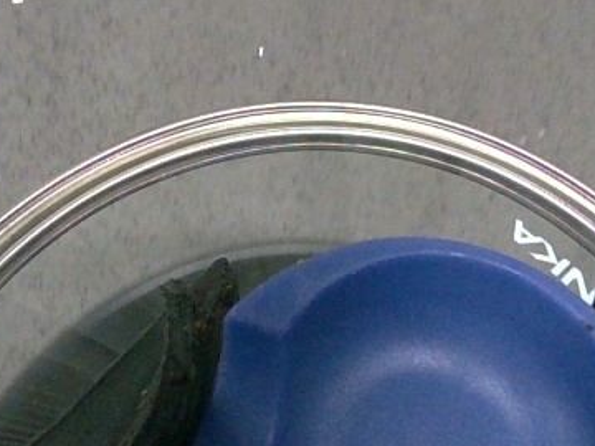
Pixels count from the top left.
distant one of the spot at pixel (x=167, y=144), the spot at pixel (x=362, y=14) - the spot at pixel (x=362, y=14)
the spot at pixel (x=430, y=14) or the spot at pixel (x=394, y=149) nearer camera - the spot at pixel (x=394, y=149)
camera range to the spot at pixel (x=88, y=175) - 13.8 cm
